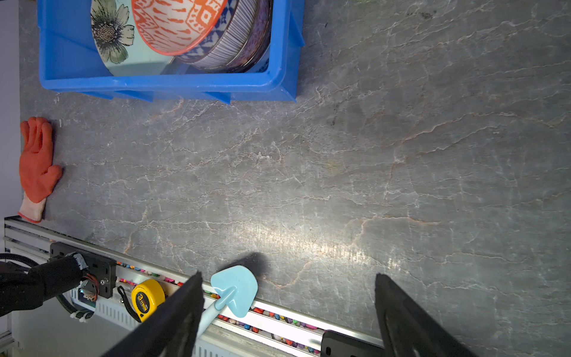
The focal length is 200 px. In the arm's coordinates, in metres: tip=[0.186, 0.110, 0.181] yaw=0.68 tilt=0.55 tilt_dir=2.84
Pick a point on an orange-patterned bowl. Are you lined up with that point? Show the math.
Orange-patterned bowl: pixel (175, 24)
Spot straight below the gripper: (329, 211)
Error right in the image ≈ -0.145 m
Error up in the image ≈ 0.191 m
Image right, in the arm's axes = (cos(yaw), sin(yaw)) = (cos(0.68), sin(0.68)) = (0.778, 0.629)
Image up, in the arm's axes = (-sin(yaw), cos(yaw)) = (-0.629, 0.778)
Move = error right × image right + error up × image up = -0.145 × (0.778, 0.629) + 0.191 × (-0.629, 0.778) = (-0.233, 0.057) m
Goal = tip + move = (0.186, 0.110) + (-0.233, 0.057) = (-0.047, 0.167) m
Length of the move = √((-0.233)² + 0.057²) = 0.240 m
Lined up (within 0.02 m)? 0.240 ≥ 0.02, so no
